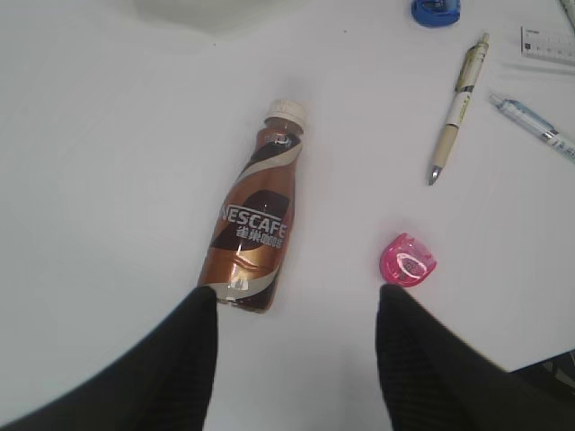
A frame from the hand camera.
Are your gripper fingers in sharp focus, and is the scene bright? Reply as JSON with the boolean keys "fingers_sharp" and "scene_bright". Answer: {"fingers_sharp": false, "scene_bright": true}
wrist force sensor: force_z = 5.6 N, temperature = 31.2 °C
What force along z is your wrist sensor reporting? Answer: 5.6 N
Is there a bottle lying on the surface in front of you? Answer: Yes, a bottle is lying on the surface.
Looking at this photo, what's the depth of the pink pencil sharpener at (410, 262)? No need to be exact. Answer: about 345 millimetres
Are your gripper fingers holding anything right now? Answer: No, there is nothing between my gripper fingers.
